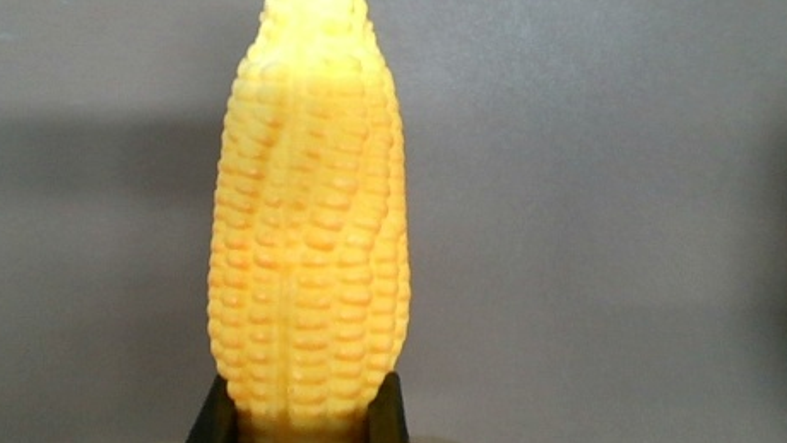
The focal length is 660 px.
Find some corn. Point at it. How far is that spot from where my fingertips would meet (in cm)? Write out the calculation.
Where the fingertips would meet: pixel (307, 406), depth ≈ 16.4 cm
Corn: pixel (307, 325), depth ≈ 13.4 cm
Ahead = object depth - fingertip depth = 13.4 - 16.4 = -3.0 cm
Right of the fingertips ≈ 0.2 cm
Down from the fingertips ≈ -2.7 cm
Straight-line distance = sqrt(ahead^2 + right^2 + down^2) = sqrt((-3.0)^2 + 0.2^2 + (-2.7)^2) = 4.0 cm
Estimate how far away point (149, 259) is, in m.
0.233
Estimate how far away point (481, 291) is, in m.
0.239
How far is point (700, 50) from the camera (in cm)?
23.4
